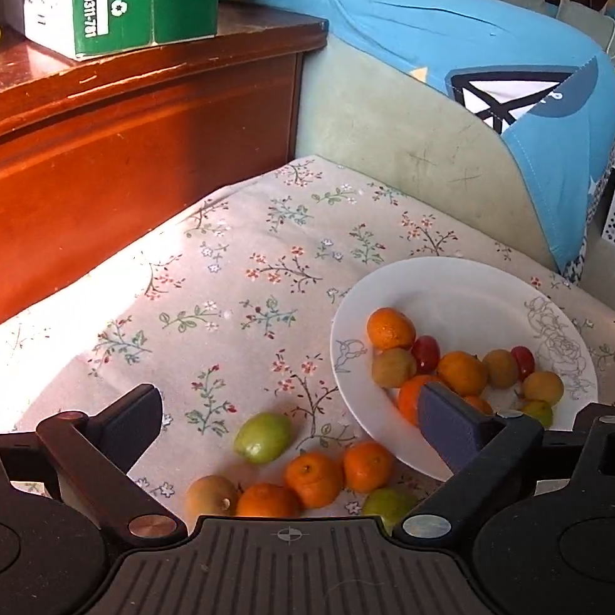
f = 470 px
I'm curious how wide the green fruit seen at column 264, row 436 is. Give it in meters. Answer: Maybe 0.033 m.
Compute the depth of the white plate in camera coordinates. Give it in meters. Answer: About 0.352 m from the camera.
Estimate the distance from the camera to the brown fruit seen at column 504, row 371. Give it in meters. Answer: Depth: 0.283 m.
